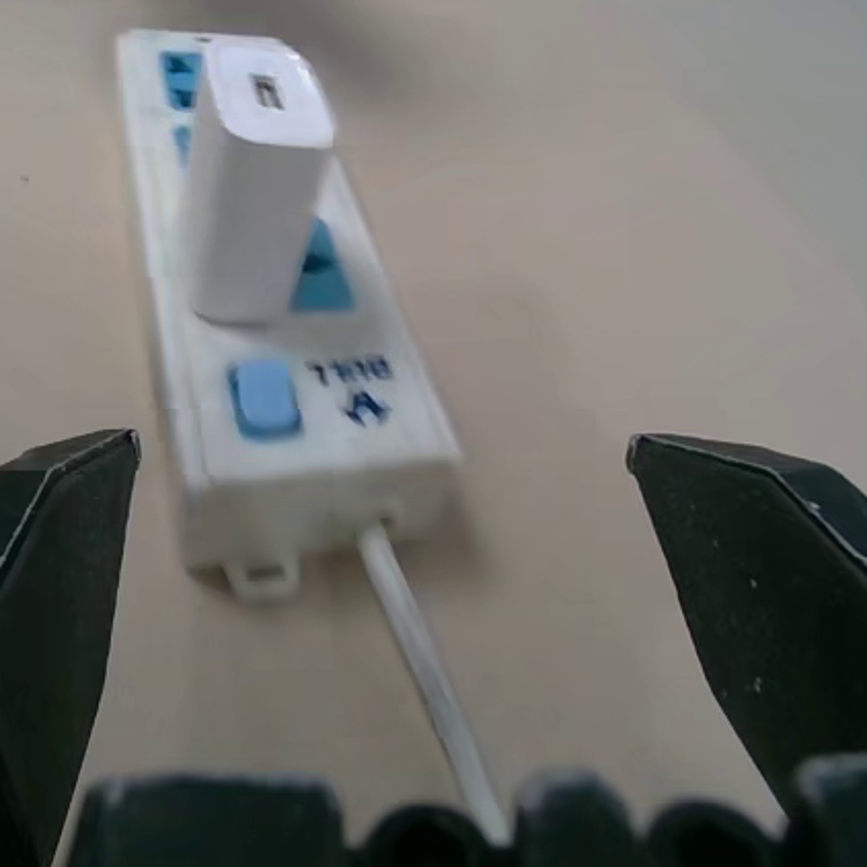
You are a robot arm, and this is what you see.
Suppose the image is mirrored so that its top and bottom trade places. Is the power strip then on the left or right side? left
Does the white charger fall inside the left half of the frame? yes
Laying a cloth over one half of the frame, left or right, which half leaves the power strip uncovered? right
